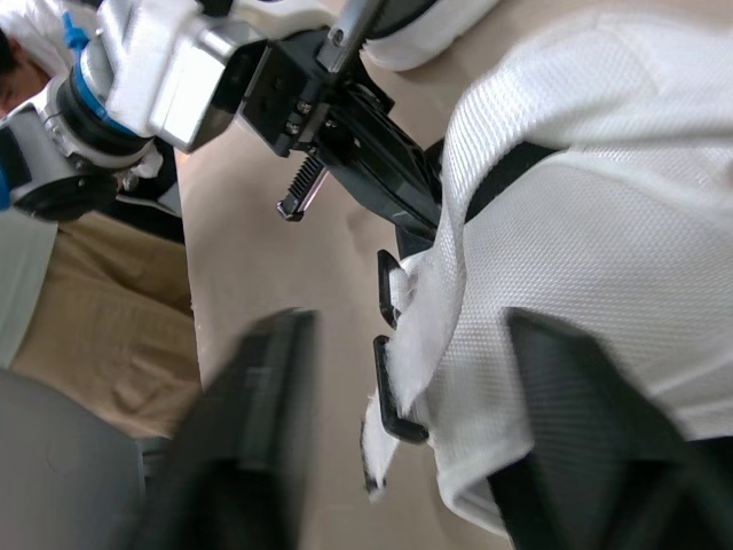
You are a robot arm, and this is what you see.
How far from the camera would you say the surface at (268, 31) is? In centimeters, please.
17.8cm.
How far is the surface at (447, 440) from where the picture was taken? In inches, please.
4.4in.
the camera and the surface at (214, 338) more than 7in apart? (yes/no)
Yes.
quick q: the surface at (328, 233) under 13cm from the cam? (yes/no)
No.
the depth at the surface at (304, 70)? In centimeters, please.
17.6cm.
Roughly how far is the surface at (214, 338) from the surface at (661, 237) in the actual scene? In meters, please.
0.270m.
